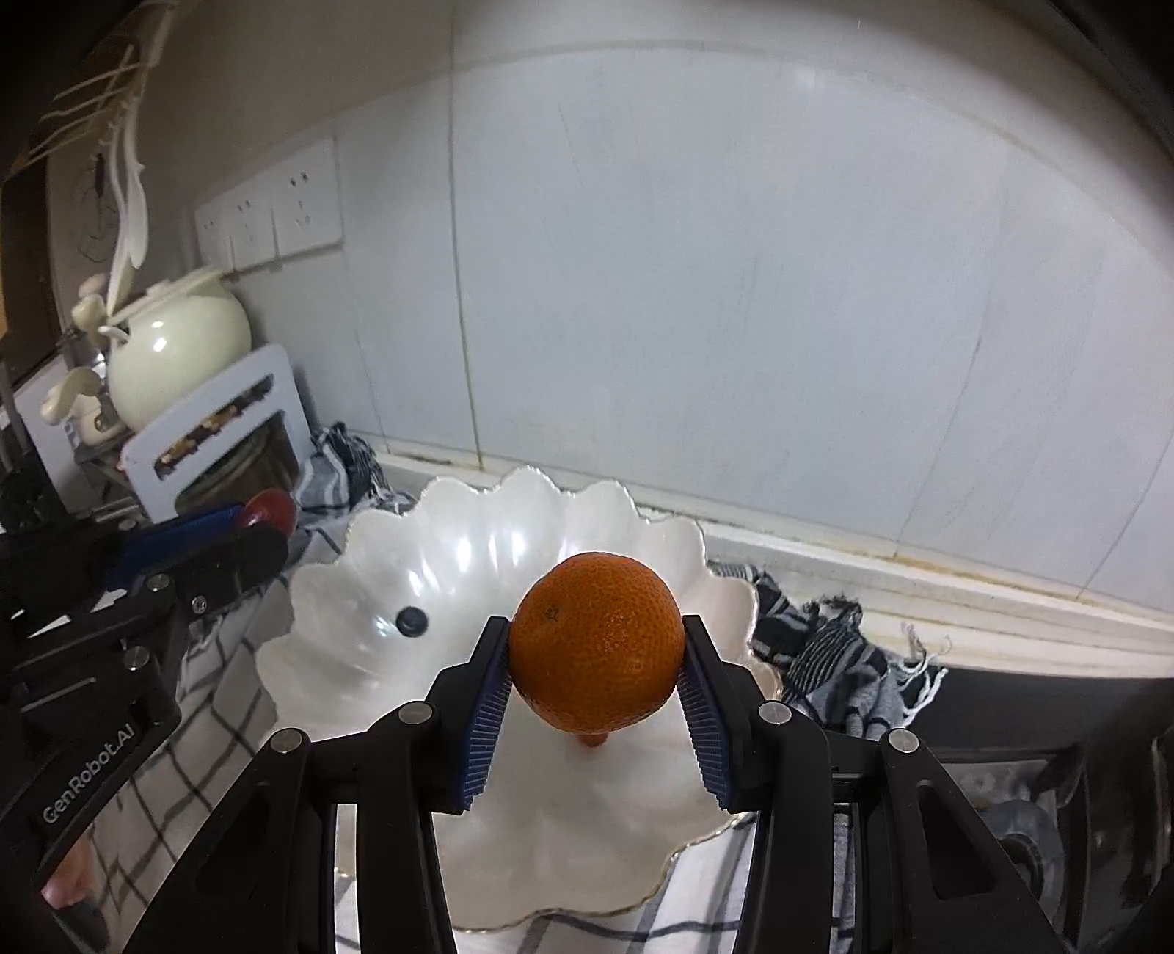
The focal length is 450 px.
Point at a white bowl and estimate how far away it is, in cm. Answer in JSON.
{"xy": [572, 826], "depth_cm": 18.8}
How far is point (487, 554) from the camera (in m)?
0.312
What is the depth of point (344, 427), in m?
0.386
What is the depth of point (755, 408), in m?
0.263
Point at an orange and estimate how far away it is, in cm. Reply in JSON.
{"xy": [596, 634], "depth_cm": 9.3}
